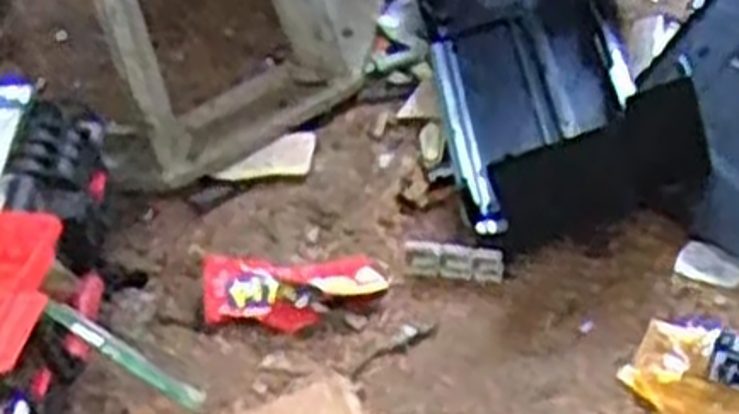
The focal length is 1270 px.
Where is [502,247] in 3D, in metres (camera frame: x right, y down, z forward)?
(0.110, 0.034, 1.050)

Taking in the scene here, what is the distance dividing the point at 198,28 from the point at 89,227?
24.0cm

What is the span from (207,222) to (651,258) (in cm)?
38.9

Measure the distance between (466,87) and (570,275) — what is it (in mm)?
234

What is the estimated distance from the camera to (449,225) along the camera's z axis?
107.0 centimetres

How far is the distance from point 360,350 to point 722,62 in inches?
15.96

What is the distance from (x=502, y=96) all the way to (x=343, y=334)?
10.82 inches

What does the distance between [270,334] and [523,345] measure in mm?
214

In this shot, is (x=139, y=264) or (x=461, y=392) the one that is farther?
(x=139, y=264)

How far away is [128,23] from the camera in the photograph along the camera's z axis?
1089 millimetres

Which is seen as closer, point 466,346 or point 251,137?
point 466,346

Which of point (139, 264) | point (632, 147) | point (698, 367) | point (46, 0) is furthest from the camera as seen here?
point (46, 0)

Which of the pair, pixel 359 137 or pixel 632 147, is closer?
pixel 632 147

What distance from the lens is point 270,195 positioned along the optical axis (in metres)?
1.14

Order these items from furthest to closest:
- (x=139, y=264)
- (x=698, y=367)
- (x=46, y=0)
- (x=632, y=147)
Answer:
(x=46, y=0) → (x=139, y=264) → (x=632, y=147) → (x=698, y=367)

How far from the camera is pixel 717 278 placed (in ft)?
3.26

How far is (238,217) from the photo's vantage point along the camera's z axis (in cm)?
113.5

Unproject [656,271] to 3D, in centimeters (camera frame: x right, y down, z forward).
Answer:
(23.2, 5.3, 101.4)

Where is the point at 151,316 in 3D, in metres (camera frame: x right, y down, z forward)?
(-0.177, 0.089, 1.075)

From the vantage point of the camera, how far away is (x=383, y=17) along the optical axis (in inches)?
50.20

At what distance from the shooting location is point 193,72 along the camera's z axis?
47.93 inches

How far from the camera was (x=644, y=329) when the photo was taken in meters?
0.98

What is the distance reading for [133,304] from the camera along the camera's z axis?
3.585 ft
